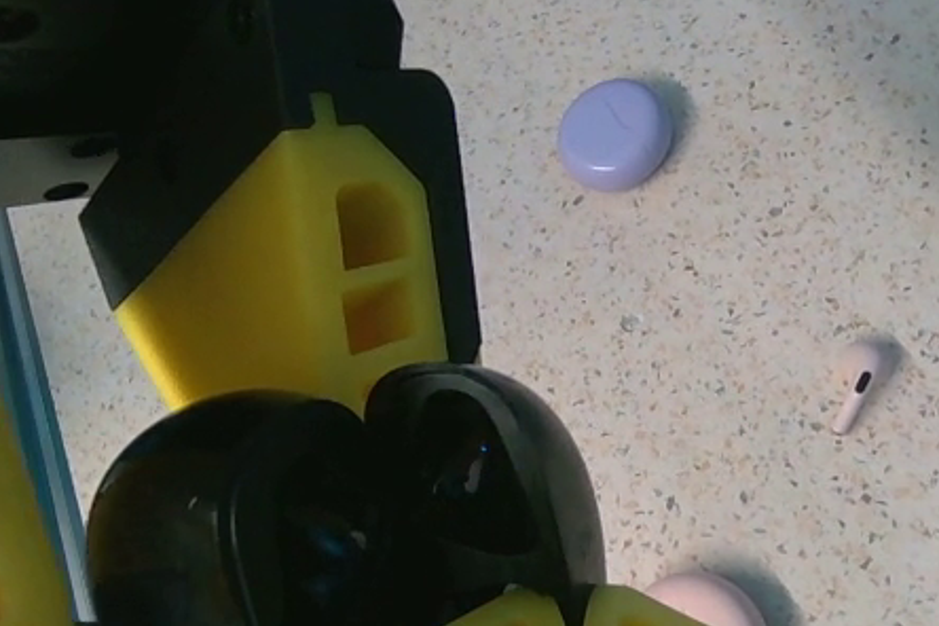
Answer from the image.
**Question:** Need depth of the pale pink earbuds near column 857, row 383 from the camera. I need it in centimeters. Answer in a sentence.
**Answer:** The pale pink earbuds near column 857, row 383 appears at a camera distance of 27.4 cm.

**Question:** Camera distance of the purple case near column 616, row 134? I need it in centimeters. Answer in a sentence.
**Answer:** Looking through the camera, the purple case near column 616, row 134 is about 33.8 cm away.

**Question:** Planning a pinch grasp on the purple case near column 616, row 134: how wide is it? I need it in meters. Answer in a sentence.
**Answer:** The width across the purple case near column 616, row 134 works out to 0.048 m.

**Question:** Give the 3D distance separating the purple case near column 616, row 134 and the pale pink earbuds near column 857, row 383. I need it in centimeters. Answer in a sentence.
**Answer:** The purple case near column 616, row 134 and the pale pink earbuds near column 857, row 383 are 13.9 cm apart.

